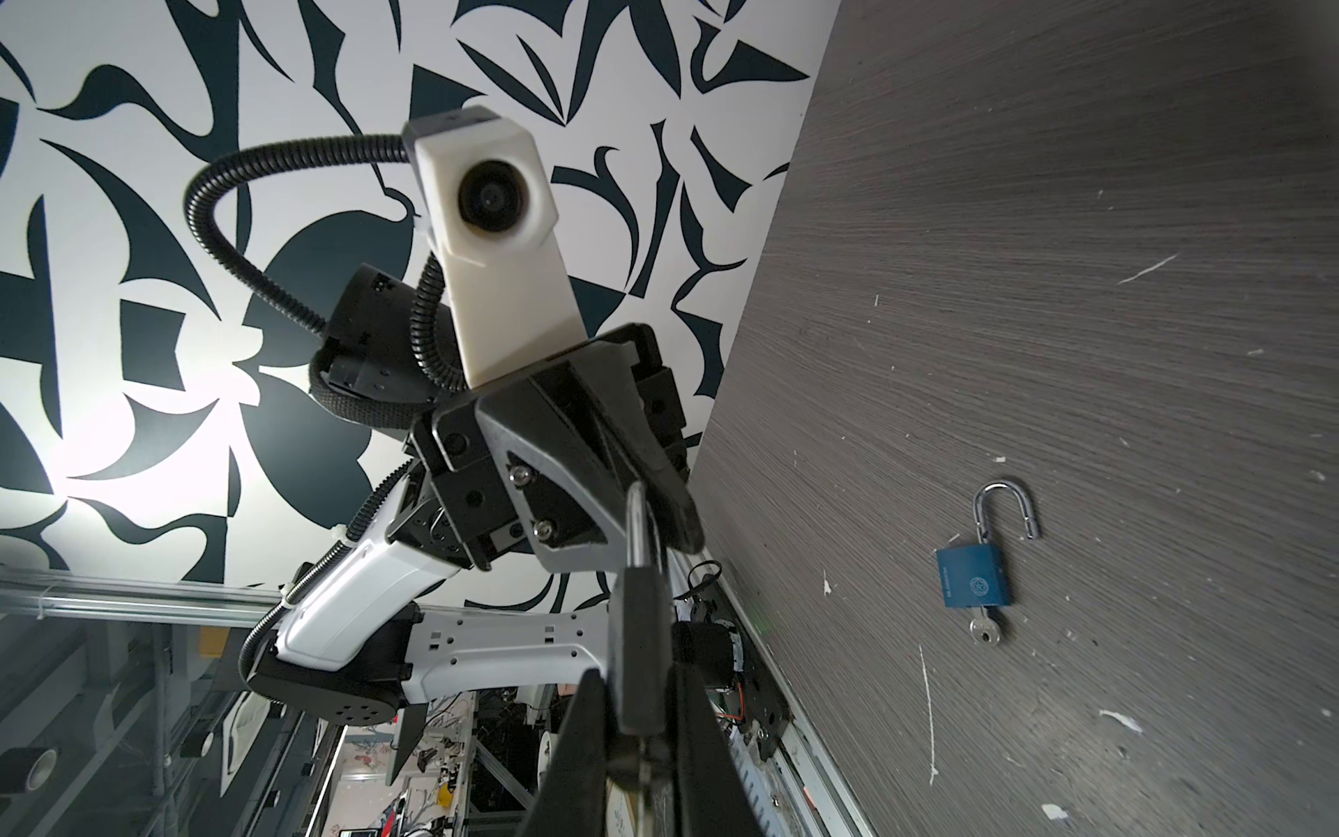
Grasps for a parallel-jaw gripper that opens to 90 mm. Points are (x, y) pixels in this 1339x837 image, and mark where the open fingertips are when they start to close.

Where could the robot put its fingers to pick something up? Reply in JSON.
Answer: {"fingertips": [[935, 567], [1023, 561]]}

